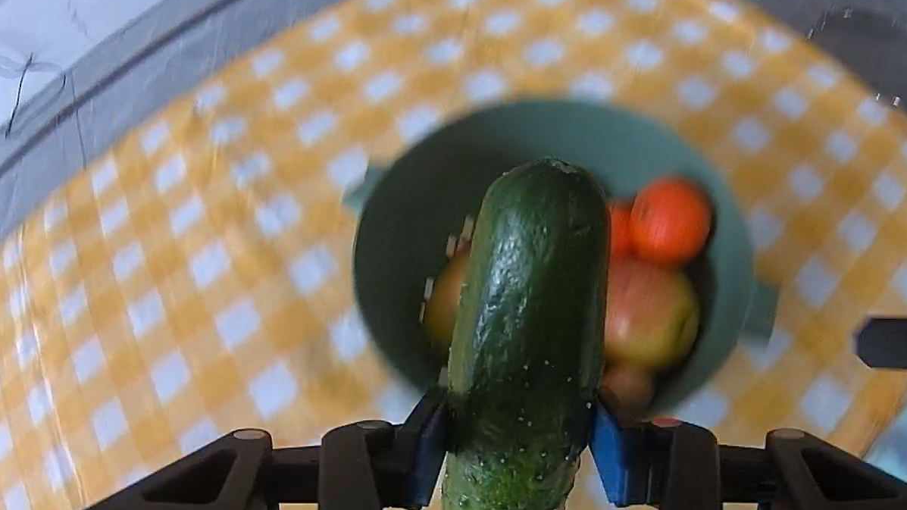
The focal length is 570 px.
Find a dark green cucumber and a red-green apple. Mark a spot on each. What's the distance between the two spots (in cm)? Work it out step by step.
Dark green cucumber: pixel (533, 321), depth ~ 13.0 cm
Red-green apple: pixel (650, 317), depth ~ 27.3 cm
Difference across the image ~ 6.2 cm
Depth difference = 27.3 - 13.0 = 14.3 cm
Straight-line distance = sqrt(difference across the image**2 + depth difference**2) = sqrt(6.2**2 + 14.3**2) = 15.6 cm
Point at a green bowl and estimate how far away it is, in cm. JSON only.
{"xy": [559, 132], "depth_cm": 33.4}
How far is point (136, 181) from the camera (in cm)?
40.1
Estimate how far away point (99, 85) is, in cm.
109.5
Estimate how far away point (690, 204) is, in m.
0.289
